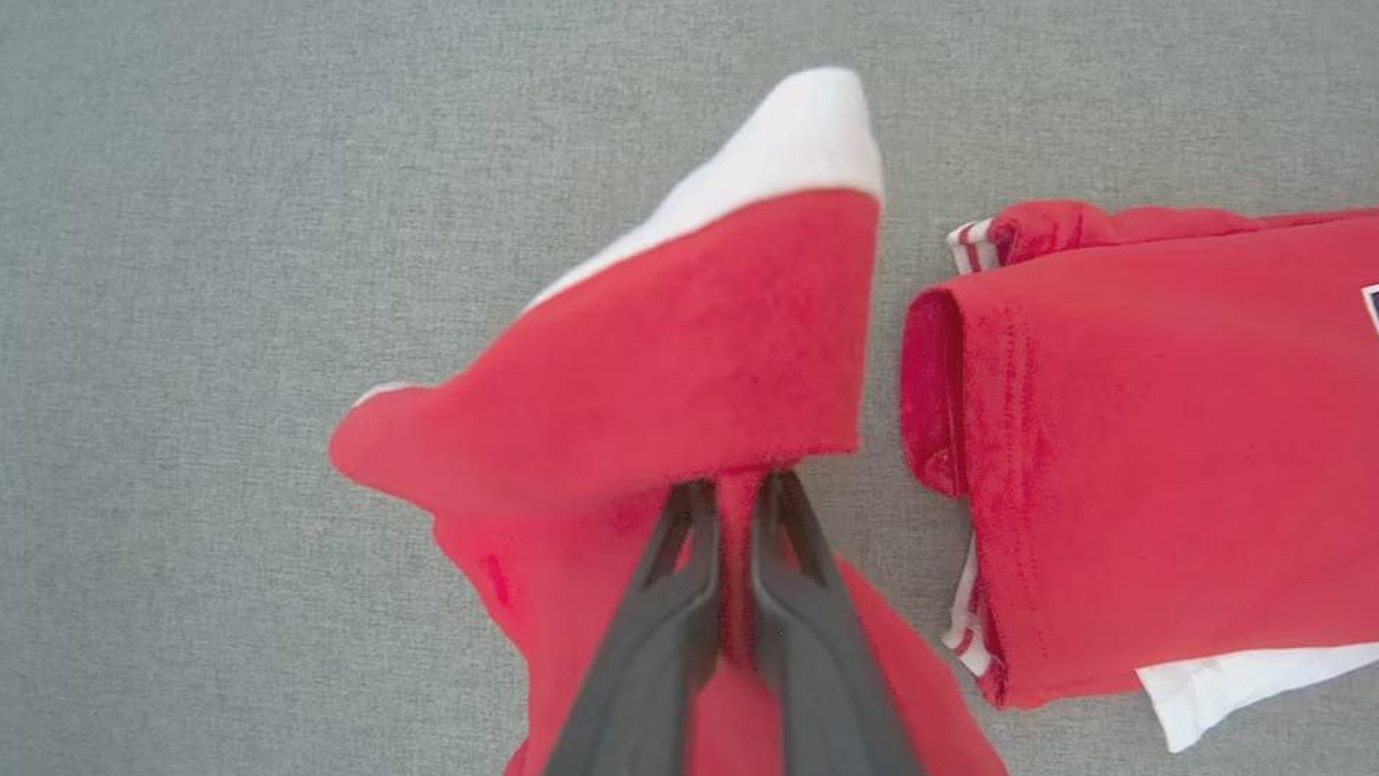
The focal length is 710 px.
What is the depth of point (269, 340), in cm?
25.5
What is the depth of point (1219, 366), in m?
0.196
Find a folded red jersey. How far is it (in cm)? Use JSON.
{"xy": [1221, 435], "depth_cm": 20.0}
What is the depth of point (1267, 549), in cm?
20.6
